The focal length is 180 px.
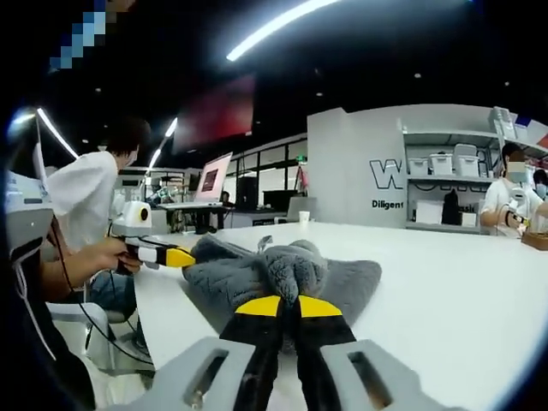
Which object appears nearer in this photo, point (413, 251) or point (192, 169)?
point (413, 251)

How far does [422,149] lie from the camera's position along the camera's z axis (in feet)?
6.502

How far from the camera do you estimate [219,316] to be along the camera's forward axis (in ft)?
0.600

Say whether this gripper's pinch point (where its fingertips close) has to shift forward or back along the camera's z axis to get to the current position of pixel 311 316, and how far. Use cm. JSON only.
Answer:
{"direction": "back", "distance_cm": 4.6}

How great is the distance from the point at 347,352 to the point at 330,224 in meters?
1.181

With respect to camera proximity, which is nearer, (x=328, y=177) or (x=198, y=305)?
(x=198, y=305)

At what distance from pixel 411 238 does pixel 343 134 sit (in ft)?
8.266

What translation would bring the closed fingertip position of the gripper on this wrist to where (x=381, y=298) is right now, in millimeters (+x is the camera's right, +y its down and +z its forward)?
(134, 70, 89)

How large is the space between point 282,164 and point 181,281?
170.50 inches

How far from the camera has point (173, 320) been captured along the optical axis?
15.5 cm

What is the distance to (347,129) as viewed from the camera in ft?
8.895

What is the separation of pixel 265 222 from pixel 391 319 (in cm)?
253.6

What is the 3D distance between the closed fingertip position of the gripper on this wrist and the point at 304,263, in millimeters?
19

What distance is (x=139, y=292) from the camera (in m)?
0.195

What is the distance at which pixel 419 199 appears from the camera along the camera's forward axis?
2111mm

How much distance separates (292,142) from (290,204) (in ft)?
6.715

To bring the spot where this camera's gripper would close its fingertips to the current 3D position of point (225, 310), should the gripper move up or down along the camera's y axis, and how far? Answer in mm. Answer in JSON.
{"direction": "down", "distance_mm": 50}

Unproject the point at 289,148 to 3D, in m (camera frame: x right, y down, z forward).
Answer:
(0.166, -1.576, 4.206)

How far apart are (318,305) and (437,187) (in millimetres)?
2932

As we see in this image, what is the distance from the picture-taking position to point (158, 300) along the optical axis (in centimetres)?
19.0

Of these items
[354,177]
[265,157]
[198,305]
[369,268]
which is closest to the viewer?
[198,305]

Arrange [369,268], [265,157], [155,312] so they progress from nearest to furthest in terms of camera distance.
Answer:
[155,312], [369,268], [265,157]

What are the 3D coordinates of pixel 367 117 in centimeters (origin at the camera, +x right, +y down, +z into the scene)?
(146.4, -165.3, 256.4)

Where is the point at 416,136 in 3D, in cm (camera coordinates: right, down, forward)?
(172.3, -99.2, 170.7)

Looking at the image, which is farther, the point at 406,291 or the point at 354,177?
the point at 354,177

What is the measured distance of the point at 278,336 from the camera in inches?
2.65

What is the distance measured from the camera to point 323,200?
2940 mm
